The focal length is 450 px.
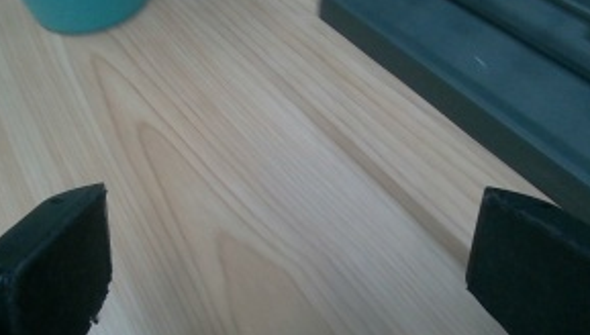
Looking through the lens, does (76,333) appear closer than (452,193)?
Yes

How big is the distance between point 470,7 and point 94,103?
0.492 ft

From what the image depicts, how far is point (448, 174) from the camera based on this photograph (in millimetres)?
158

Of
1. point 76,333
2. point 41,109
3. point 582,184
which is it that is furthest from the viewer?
point 41,109

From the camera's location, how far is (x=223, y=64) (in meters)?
0.189

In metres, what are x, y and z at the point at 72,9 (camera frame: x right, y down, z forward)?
(-0.097, -0.069, 0.187)

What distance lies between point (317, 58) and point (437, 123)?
5.7cm

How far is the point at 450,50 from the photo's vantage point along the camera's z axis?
17.1 cm

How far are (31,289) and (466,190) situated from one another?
0.134m

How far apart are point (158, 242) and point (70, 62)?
10.3cm

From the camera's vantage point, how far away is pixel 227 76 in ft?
0.605

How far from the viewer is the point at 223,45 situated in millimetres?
196

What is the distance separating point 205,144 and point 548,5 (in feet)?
0.440

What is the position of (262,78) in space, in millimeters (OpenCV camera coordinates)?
(-14, -36, 184)

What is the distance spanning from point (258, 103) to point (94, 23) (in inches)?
3.48

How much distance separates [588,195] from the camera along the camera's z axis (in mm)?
142

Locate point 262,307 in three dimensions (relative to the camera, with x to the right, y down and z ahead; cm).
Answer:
(-1.0, 4.0, 12.6)

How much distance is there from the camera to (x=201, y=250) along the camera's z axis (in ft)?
0.447

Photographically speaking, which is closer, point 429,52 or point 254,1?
point 429,52

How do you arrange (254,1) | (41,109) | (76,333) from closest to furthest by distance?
(76,333) < (41,109) < (254,1)

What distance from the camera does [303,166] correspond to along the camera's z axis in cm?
15.7

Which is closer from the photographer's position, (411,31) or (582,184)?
(582,184)

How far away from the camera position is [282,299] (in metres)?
0.128
